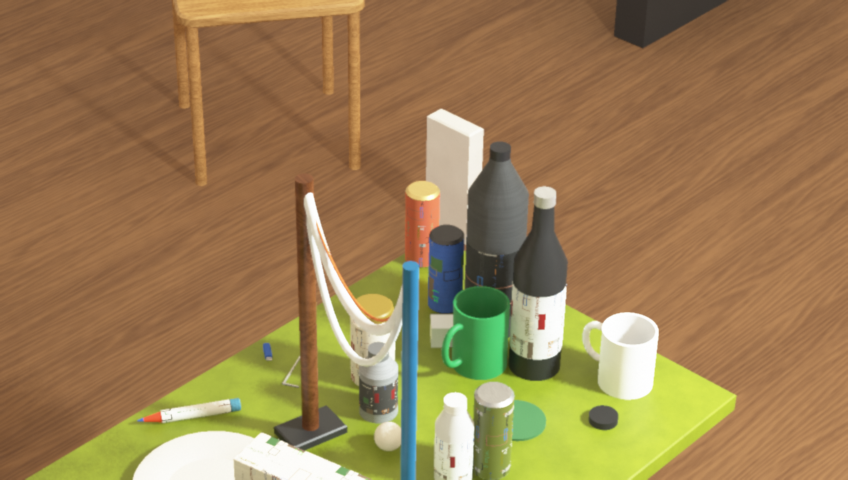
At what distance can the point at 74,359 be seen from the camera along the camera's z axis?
151.88 inches

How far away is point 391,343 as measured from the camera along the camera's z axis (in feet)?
7.306

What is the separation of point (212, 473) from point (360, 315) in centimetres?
34.8

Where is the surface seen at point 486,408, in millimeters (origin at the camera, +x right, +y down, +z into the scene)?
(82, 221, 2386)

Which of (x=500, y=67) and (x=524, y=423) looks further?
(x=500, y=67)

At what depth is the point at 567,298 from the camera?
160.06 inches

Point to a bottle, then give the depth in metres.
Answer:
(495,223), 2.597 metres

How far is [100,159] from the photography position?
451.9 cm

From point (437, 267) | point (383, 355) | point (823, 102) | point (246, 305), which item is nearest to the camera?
point (383, 355)

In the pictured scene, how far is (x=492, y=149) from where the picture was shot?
2.570 metres

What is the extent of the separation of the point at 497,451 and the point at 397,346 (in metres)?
0.330

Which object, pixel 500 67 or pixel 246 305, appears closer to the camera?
pixel 246 305

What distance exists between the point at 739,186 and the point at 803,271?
0.370 meters

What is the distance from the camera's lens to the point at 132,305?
13.186ft

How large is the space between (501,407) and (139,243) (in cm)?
199.7

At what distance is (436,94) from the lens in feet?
15.785

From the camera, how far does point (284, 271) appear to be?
13.566 ft

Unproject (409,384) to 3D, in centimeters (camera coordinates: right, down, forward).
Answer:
(-1.8, 17.6, 221.4)
